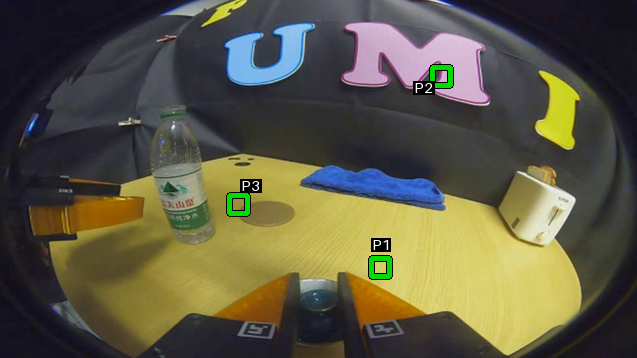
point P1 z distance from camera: 0.266 m
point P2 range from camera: 0.422 m
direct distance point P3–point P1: 0.334 m
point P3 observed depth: 0.445 m
